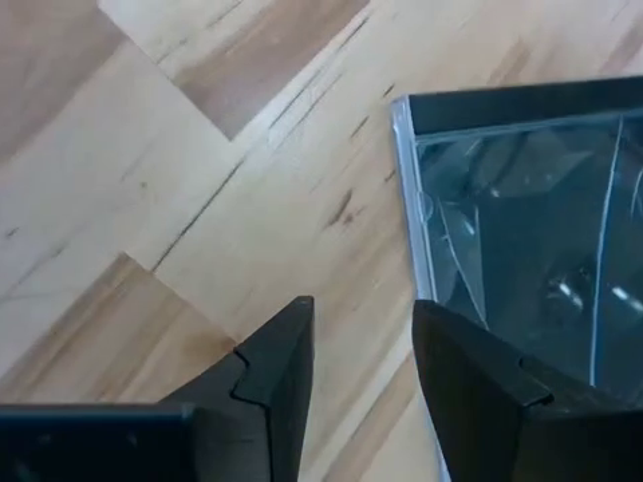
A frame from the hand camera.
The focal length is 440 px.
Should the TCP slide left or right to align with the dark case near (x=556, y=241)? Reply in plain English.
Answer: From the hand's current position, the dark case near (x=556, y=241) is to the right.
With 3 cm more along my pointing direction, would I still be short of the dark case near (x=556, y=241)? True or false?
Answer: True
